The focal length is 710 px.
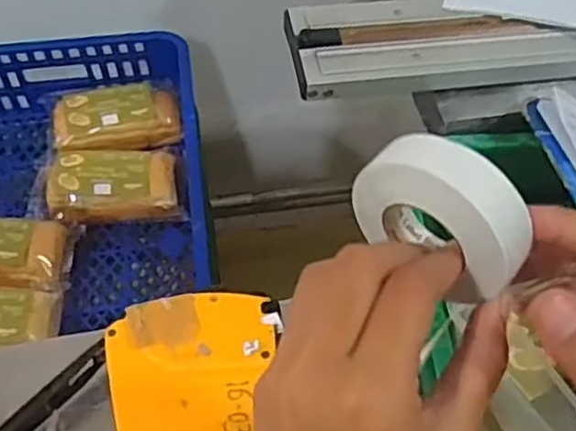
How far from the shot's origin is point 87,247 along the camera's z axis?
103.1cm

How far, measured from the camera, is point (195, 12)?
140.9cm

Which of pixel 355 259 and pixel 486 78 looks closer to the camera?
pixel 355 259

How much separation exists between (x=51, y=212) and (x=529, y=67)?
2.313 feet

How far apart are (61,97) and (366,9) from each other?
2.125ft

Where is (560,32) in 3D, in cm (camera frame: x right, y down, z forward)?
(24.1, -16.2, 62.0)

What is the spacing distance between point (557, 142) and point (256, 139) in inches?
42.84

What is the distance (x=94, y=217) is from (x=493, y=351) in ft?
2.872

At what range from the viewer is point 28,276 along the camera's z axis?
3.185 ft

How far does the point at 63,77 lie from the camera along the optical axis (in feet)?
3.724

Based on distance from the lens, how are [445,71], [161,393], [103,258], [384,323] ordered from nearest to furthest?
[384,323] → [161,393] → [445,71] → [103,258]

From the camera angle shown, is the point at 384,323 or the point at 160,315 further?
the point at 160,315

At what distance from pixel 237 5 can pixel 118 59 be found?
335 mm

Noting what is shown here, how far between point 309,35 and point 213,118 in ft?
3.247

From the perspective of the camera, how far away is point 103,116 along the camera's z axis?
43.51 inches

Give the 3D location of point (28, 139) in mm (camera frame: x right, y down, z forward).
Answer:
(-414, -121, 1164)

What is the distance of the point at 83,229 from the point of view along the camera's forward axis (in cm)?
103.4

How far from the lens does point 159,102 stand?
44.98 inches

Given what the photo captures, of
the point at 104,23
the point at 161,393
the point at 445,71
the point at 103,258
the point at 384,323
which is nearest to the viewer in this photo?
the point at 384,323

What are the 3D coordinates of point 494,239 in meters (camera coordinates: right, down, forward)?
(0.066, 0.008, 0.225)

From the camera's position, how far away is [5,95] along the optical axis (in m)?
1.152

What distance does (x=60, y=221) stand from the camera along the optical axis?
1.027 m

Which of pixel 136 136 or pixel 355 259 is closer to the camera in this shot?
pixel 355 259
